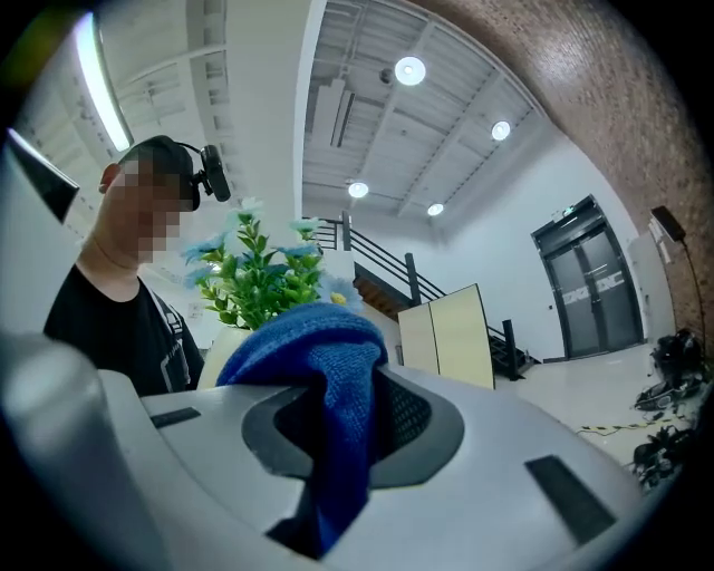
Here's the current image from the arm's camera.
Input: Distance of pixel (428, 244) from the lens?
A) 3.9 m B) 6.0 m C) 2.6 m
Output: B) 6.0 m
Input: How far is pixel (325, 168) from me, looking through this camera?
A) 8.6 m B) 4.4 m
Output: B) 4.4 m
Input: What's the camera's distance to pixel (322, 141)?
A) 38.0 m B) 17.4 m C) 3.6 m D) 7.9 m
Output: C) 3.6 m
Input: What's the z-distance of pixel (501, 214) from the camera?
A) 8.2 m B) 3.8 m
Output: B) 3.8 m
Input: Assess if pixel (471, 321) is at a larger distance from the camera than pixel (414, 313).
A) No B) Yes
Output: A) No
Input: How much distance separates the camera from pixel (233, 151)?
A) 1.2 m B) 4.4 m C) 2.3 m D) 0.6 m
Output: A) 1.2 m
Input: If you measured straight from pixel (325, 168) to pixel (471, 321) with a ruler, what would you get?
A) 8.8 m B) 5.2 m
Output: B) 5.2 m
